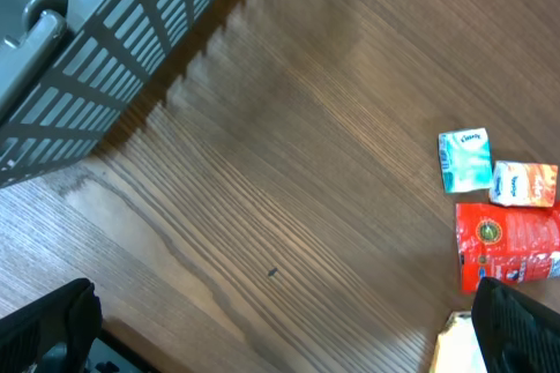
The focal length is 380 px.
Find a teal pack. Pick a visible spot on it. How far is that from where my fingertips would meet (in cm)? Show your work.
Where the fingertips would meet: at (283, 299), depth ≈ 9.5 cm
Teal pack: at (464, 151), depth ≈ 43.8 cm
Forward = object depth − fingertip depth = 43.8 − 9.5 = 34.3 cm
Right of the fingertips ≈ 20.9 cm
Down from the fingertips ≈ -5.1 cm
Straight-line distance = √(forward² + right² + down²) = √(34.3² + 20.9² + (-5.1)²) = 40.5 cm
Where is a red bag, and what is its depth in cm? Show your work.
Location: (519, 241)
Edges: (520, 208), (525, 279)
Size in pixels = √((525 − 520)² + (279 − 208)²) = 71 px
Actual size ≈ 8.8 cm
Distance = focal length × actual size / size in pixels = 380 × 8.8 / 71 = 47.1 cm
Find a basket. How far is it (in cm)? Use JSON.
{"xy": [23, 101], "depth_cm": 19.1}
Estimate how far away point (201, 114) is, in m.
0.428
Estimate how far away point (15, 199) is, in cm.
40.4
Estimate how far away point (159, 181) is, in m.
0.423
